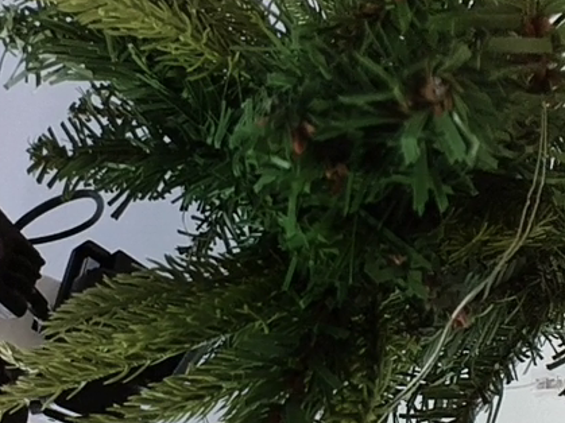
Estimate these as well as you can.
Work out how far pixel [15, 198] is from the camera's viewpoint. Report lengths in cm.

56.3 cm

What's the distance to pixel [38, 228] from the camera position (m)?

0.580 m

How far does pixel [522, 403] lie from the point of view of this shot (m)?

0.336 m

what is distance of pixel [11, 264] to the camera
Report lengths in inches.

7.1 in

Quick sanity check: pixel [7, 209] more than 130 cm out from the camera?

no

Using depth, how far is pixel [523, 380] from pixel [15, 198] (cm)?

63.5 cm

